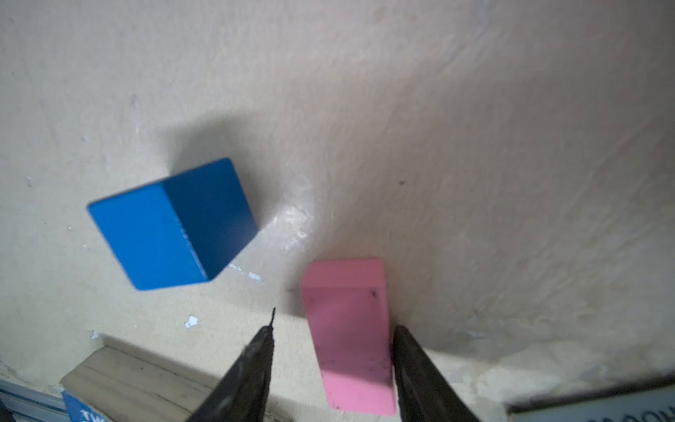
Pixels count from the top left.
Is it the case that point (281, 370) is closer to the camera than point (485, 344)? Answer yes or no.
No

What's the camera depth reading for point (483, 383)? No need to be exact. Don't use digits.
Ninety-nine millimetres

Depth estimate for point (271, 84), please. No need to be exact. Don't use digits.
Seventy-four millimetres

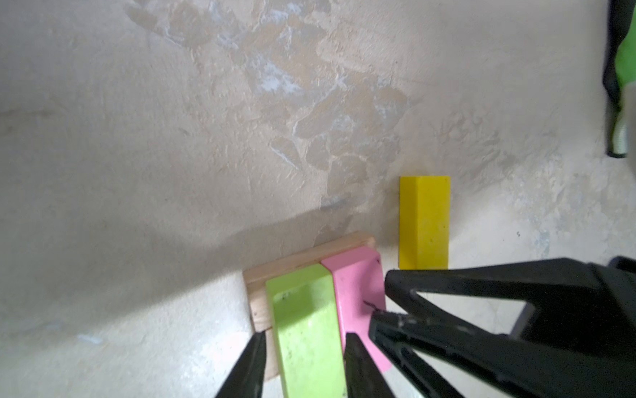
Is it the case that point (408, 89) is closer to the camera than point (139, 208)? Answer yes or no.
No

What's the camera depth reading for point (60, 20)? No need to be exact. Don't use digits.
Eighty-seven millimetres

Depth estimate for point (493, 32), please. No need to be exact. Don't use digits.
One hundred ninety-four millimetres

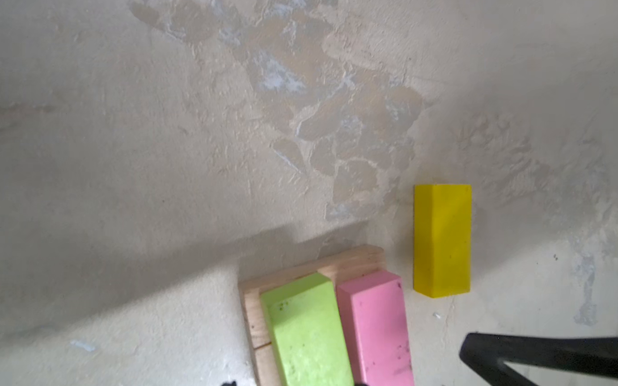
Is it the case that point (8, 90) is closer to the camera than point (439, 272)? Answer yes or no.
Yes

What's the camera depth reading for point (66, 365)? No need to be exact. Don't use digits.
One hundred fourteen millimetres

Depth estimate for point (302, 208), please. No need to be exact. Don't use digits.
One hundred fifty-five millimetres

